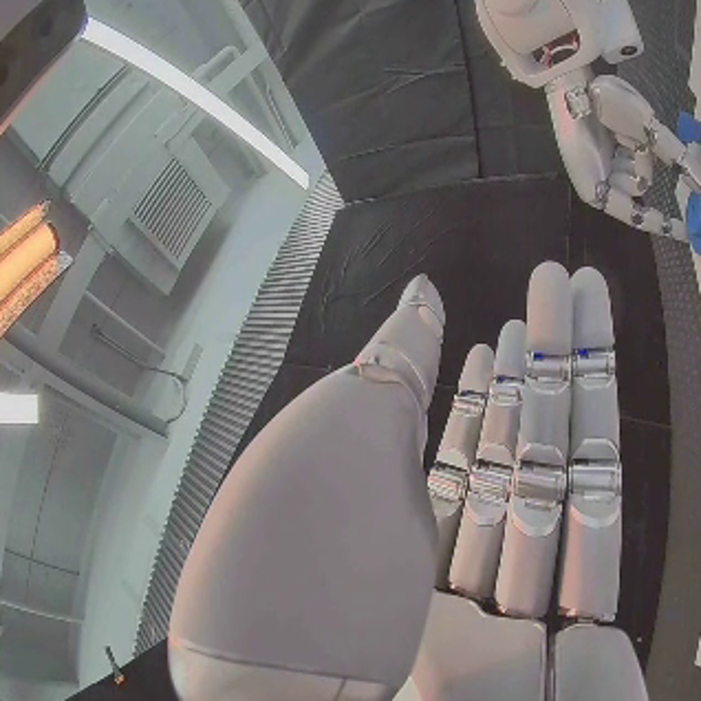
[INFO] camera range gap the point at <331, 84> over the point at <450, 296>: 0.148 m
[INFO] closest between the point at <199, 283> and the point at <406, 109>: the point at <406, 109>
[INFO] the point at <333, 356> camera distance: 1.105 m
